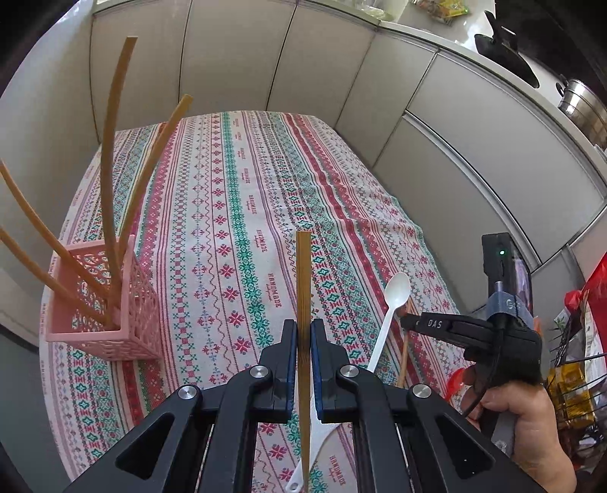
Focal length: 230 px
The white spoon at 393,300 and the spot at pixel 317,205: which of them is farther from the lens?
The spot at pixel 317,205 is the more distant one.
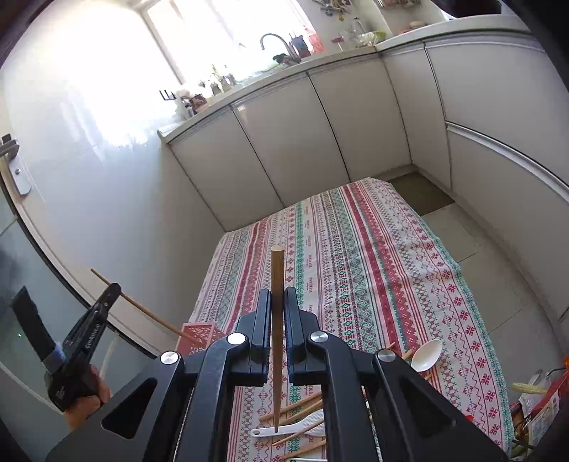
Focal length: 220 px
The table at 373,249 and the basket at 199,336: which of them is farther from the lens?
The table is the more distant one.
